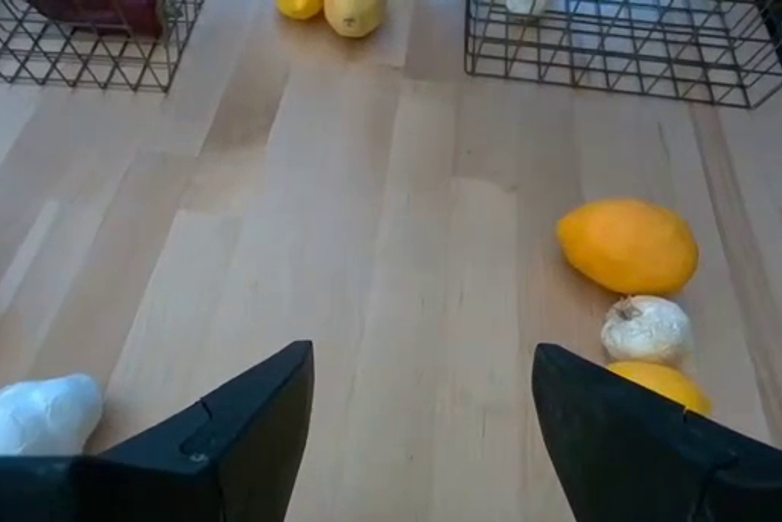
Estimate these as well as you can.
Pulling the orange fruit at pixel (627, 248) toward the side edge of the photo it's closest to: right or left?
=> Right
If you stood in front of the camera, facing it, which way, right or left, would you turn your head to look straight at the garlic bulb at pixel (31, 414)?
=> Right
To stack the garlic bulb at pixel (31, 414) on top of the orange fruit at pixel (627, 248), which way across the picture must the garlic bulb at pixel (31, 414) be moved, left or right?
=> Right
